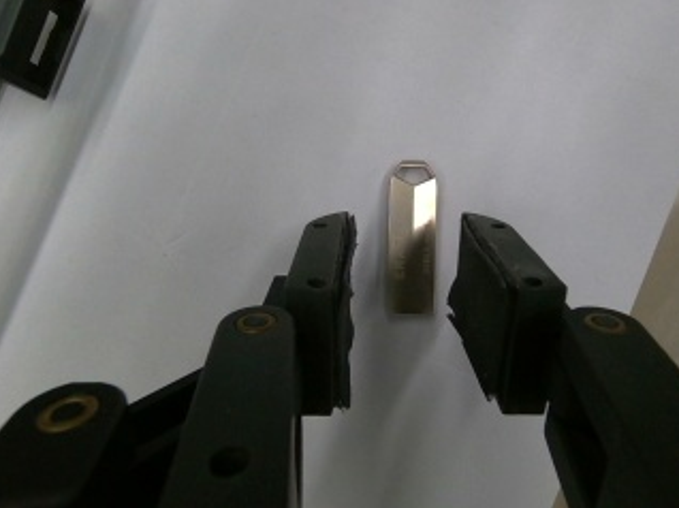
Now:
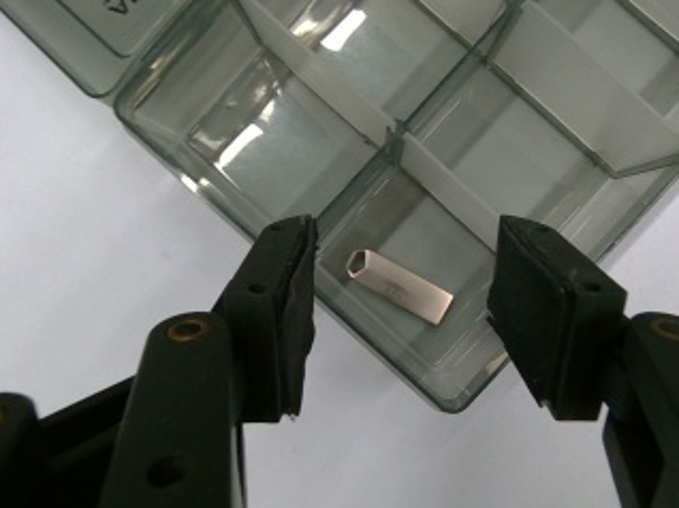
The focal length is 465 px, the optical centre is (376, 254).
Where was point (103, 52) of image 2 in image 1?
out of view
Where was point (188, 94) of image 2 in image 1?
out of view
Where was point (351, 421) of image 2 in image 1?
out of view
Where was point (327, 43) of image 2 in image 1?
out of view
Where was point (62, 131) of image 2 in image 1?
out of view
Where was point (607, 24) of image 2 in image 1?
out of view
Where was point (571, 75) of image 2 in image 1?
out of view
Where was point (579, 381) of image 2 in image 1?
on the gripper
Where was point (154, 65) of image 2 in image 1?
out of view
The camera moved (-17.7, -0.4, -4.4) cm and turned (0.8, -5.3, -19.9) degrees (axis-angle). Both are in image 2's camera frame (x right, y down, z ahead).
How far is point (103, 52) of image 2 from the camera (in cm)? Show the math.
Same point in image 1: out of view, so can't triangulate
Depth ≈ 14.7 cm
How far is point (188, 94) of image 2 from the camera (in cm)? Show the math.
Same point in image 1: out of view, so can't triangulate
Depth ≈ 15.9 cm
